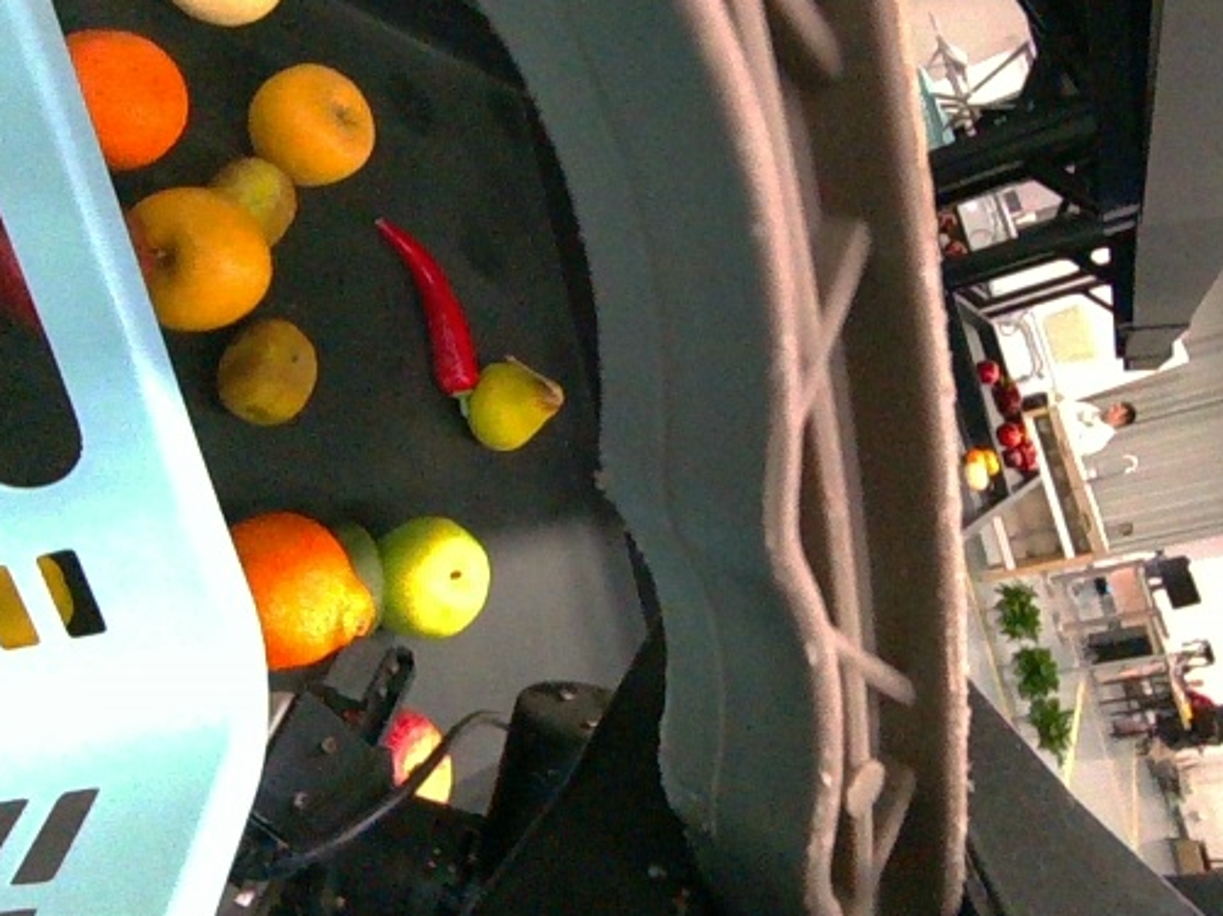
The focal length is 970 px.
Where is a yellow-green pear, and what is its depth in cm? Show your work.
Position in the image: (510, 403)
Opposite edges: (476, 436), (538, 374)
Span in the image = √((538 − 476)² + (436 − 374)²) = 88 px
Real span ≈ 7.0 cm
Depth = focal length × real span ÷ span in the image = 970 × 7.0 ÷ 88 = 77.2 cm
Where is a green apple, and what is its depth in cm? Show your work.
Position in the image: (434, 573)
Opposite edges: (432, 516), (440, 638)
Span in the image = √((440 − 432)² + (638 − 516)²) = 122 px
Real span ≈ 7.9 cm
Depth = focal length × real span ÷ span in the image = 970 × 7.9 ÷ 122 = 62.8 cm
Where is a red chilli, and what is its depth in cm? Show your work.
Position in the image: (434, 300)
Opposite edges: (406, 232), (467, 391)
Span in the image = √((467 − 406)² + (391 − 232)²) = 170 px
Real span ≈ 13.4 cm
Depth = focal length × real span ÷ span in the image = 970 × 13.4 ÷ 170 = 76.5 cm
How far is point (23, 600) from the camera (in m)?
0.232
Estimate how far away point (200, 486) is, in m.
0.230
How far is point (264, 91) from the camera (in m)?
0.642
